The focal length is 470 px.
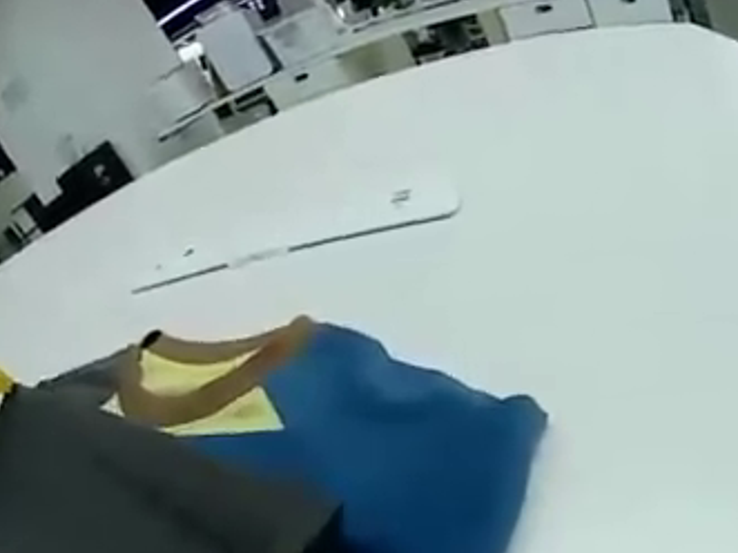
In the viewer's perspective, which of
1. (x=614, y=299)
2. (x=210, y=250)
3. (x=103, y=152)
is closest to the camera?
(x=614, y=299)

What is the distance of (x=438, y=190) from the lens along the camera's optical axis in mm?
329

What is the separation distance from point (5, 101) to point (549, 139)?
3.420 metres

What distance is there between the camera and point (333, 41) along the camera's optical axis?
216.0 cm

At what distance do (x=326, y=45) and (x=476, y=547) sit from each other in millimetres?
2377

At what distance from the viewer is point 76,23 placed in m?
2.303

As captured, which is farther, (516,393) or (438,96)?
(438,96)

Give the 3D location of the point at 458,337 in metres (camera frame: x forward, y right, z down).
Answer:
(0.199, 0.039, 0.025)

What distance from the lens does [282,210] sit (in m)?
0.411

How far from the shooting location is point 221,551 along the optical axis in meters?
0.120

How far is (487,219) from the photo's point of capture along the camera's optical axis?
0.898 ft

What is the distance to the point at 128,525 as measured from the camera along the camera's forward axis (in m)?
0.140

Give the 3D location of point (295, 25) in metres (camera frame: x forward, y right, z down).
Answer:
(2.046, -0.282, -1.234)

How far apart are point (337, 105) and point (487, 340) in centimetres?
65.6

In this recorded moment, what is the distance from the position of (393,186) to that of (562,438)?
0.258m

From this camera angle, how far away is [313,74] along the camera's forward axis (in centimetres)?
209.9

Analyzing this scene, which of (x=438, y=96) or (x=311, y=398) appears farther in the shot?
(x=438, y=96)

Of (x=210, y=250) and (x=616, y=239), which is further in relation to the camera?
(x=210, y=250)

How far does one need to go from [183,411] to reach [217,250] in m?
0.205

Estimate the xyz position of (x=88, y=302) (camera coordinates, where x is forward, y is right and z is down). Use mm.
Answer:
(447, -303, 20)

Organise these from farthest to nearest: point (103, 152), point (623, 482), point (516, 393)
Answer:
point (103, 152)
point (516, 393)
point (623, 482)

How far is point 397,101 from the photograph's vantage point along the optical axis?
0.621 meters

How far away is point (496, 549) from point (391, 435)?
0.058 m
